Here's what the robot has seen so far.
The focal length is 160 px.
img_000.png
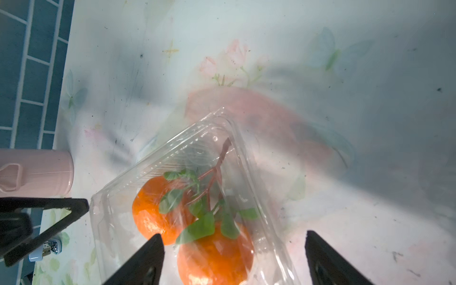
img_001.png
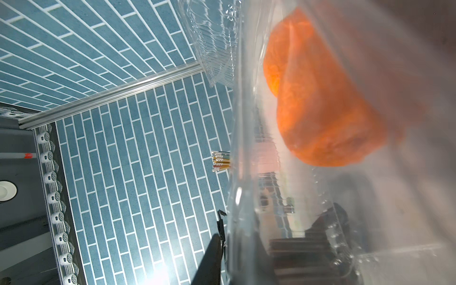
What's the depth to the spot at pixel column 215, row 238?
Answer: 0.086 m.
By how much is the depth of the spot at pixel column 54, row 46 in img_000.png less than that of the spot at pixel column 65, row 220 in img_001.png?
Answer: 0.263 m.
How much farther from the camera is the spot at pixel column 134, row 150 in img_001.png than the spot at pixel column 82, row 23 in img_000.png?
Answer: 0.300 m.
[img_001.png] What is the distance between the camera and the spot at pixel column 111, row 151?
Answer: 0.651 m.
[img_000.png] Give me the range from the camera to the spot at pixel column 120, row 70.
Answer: 0.277 m.
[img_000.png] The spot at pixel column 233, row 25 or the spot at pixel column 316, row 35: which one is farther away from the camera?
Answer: The spot at pixel column 233, row 25.
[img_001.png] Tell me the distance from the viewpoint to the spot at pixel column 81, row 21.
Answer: 0.368 m.
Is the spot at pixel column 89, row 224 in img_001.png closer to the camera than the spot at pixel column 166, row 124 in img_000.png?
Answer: No.
